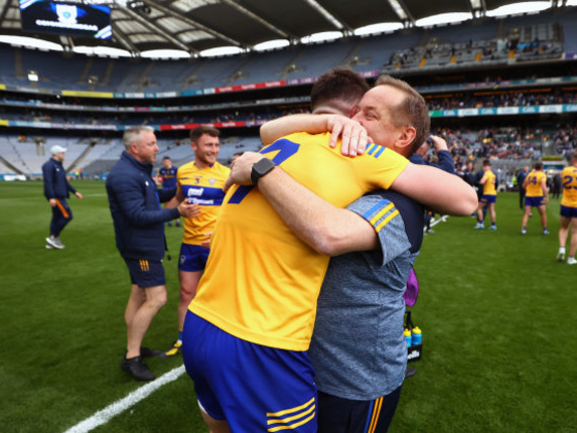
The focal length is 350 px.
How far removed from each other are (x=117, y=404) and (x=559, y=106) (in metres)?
41.3

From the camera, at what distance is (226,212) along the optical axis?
1.25 meters

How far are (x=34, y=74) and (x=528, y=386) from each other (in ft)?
217

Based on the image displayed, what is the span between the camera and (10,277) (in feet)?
21.3

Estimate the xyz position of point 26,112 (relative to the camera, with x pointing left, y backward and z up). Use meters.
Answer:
(38.36, -50.25, 15.26)

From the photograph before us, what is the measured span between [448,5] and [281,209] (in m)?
44.6

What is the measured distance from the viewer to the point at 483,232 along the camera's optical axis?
1127cm

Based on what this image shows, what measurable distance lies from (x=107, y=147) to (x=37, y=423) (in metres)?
55.8

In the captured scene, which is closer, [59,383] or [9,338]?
[59,383]

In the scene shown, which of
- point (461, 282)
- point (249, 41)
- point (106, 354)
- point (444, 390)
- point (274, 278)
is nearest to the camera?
point (274, 278)

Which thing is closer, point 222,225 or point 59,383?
point 222,225

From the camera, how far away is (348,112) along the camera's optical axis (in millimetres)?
1565

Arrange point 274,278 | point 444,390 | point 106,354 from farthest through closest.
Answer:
point 106,354 > point 444,390 > point 274,278

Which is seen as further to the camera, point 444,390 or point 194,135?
point 194,135

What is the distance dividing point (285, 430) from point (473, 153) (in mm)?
36714

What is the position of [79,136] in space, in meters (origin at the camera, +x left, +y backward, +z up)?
(32.22, -52.92, 12.30)

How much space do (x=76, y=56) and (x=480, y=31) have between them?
190ft

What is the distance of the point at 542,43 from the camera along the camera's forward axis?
35608 mm

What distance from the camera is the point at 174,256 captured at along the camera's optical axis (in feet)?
27.6

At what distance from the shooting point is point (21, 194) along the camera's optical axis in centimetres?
2229

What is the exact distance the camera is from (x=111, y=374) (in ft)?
11.4

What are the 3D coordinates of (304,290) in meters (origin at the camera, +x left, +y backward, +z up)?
(-0.05, -1.13, -0.24)

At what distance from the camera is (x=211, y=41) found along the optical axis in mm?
48152
